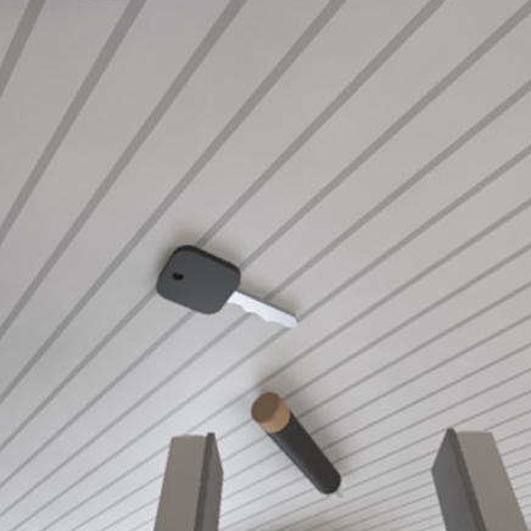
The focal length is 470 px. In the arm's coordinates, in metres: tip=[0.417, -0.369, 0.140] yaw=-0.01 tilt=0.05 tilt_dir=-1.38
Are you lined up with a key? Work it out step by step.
Key: pixel (212, 285)
Spot straight below the gripper: (314, 294)
Offset right in the image: about -0.037 m
Offset up in the image: about 0.010 m
Image right, in the arm's axes = (cos(yaw), sin(yaw)) = (cos(-0.01), sin(-0.01)) = (1.000, -0.010)
Image up, in the arm's axes = (-sin(yaw), cos(yaw)) = (0.010, 1.000)
Move = offset right * image right + offset up * image up = -0.037 * (1.000, -0.010) + 0.010 * (0.010, 1.000) = (-0.037, 0.010) m
New position = tip + move = (0.417, -0.369) + (-0.037, 0.010) = (0.380, -0.359) m
Distance to move = sqrt((-0.037)^2 + 0.010^2) = 0.038 m
Lined up (within 0.02 m)? 0.038 >= 0.02, so no
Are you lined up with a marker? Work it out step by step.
Marker: pixel (296, 443)
Spot straight below the gripper: (314, 294)
Offset right in the image: about -0.008 m
Offset up in the image: about -0.085 m
Image right, in the arm's axes = (cos(yaw), sin(yaw)) = (cos(-0.01), sin(-0.01)) = (1.000, -0.010)
Image up, in the arm's axes = (-sin(yaw), cos(yaw)) = (0.010, 1.000)
Move = offset right * image right + offset up * image up = -0.008 * (1.000, -0.010) + (-0.085) * (0.010, 1.000) = (-0.009, -0.085) m
New position = tip + move = (0.417, -0.369) + (-0.009, -0.085) = (0.408, -0.454) m
Distance to move = sqrt((-0.009)^2 + (-0.085)^2) = 0.085 m
Lined up (within 0.02 m)? 0.085 >= 0.02, so no
